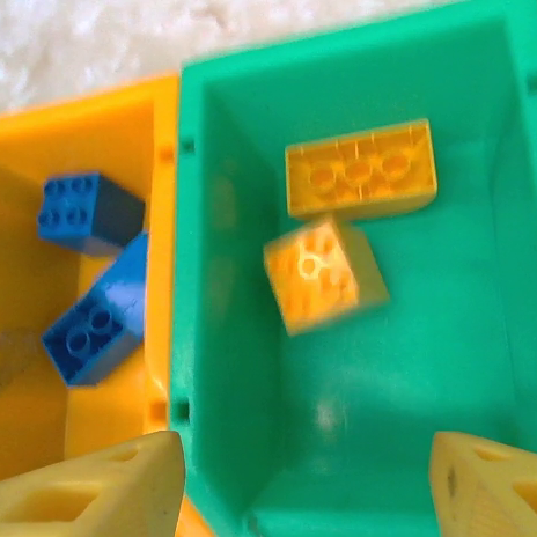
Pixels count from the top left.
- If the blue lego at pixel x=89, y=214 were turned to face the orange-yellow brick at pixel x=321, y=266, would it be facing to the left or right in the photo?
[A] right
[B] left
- [A] right
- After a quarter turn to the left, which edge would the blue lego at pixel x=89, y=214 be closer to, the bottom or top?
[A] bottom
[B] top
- [A] bottom
